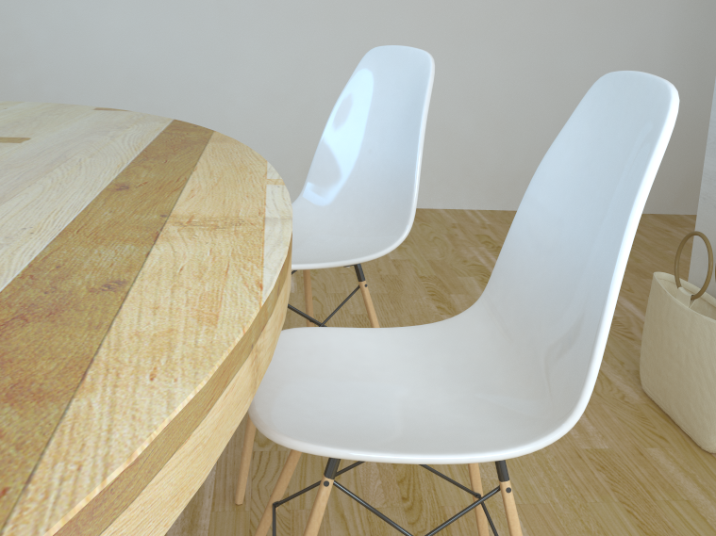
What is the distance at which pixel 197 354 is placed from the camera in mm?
548

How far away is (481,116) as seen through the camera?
436 centimetres

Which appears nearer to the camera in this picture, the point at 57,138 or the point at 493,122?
the point at 57,138

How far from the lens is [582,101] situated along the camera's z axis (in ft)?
3.91

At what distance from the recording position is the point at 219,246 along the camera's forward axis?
2.64ft

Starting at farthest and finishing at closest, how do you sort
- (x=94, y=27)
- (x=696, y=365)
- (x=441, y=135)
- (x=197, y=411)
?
(x=441, y=135) > (x=94, y=27) > (x=696, y=365) > (x=197, y=411)

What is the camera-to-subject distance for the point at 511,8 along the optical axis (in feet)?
13.8

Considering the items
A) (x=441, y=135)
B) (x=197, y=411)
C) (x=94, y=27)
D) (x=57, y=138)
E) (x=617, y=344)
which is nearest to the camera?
(x=197, y=411)

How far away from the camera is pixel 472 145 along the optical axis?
4.39 metres

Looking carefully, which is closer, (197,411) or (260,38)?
(197,411)

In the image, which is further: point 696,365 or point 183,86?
point 183,86

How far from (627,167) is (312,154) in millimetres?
3377

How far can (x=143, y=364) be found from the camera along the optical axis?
1.74 ft

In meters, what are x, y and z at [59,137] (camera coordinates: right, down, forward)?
(-0.51, -0.23, 1.44)

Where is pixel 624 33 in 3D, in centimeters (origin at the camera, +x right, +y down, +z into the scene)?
(141, -124, 430)

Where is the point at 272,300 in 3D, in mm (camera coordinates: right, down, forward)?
(-71, 27, 694)

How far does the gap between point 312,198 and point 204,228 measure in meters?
1.20

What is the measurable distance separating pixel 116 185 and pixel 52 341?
538 millimetres

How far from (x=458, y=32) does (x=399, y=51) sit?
2473 mm

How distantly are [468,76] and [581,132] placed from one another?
10.6 ft

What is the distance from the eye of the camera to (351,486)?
5.84ft

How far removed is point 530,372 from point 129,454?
0.80 meters

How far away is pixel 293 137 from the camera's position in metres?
4.29
